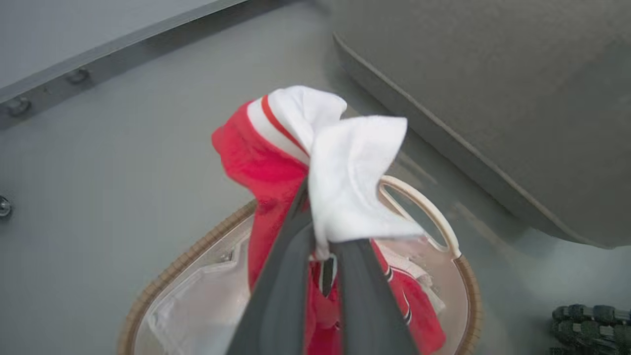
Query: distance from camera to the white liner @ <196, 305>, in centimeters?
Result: 23.6 centimeters.
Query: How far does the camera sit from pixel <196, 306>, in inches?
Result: 9.3 inches.
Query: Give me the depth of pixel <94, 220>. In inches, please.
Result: 13.7 inches.
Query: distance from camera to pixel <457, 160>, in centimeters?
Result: 41.1 centimeters.
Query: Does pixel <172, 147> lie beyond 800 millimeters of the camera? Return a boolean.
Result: False
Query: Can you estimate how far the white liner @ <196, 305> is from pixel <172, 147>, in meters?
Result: 0.281 meters.
